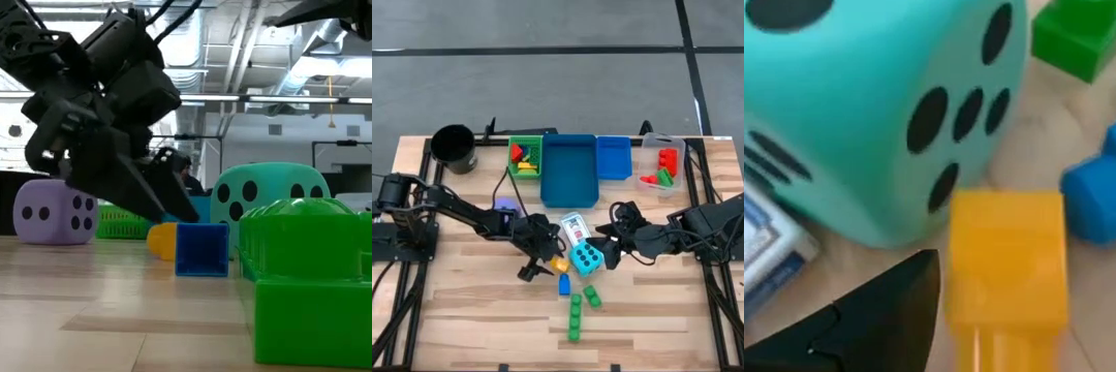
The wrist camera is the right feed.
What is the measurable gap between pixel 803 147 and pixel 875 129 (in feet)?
0.050

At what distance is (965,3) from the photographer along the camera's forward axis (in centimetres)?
9.6

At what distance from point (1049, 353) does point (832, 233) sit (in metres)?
0.085

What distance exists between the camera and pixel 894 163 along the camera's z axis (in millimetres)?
102

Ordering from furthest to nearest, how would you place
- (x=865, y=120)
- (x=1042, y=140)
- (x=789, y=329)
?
(x=1042, y=140) > (x=865, y=120) > (x=789, y=329)

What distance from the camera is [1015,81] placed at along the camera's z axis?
14.4 cm

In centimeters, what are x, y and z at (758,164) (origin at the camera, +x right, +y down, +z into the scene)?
(-4.6, -0.6, 13.0)

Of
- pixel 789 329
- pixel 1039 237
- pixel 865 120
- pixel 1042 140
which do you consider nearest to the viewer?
pixel 789 329

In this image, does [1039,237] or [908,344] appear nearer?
[908,344]

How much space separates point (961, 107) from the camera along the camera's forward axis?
116 mm

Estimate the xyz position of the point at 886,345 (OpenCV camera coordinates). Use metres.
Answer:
(-0.007, 0.026, 0.074)

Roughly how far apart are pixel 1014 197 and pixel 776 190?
7.3 centimetres

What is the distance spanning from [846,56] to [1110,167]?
0.079m

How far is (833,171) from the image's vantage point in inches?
3.96

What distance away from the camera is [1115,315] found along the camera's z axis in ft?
0.423

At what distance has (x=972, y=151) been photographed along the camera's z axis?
138 millimetres

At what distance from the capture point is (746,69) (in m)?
0.090

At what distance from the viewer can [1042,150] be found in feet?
0.532

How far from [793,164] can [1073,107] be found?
0.111 meters

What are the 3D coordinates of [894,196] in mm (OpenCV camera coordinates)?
(-8, 2, 111)

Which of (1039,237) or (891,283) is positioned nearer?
(891,283)

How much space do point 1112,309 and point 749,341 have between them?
0.369 feet
